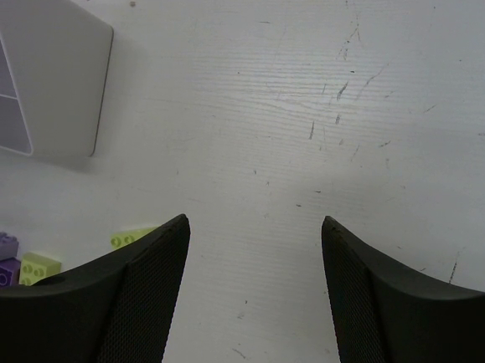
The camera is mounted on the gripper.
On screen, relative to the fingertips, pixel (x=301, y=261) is lower.
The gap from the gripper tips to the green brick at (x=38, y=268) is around 33.4 cm.
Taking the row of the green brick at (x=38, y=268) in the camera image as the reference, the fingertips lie above it.
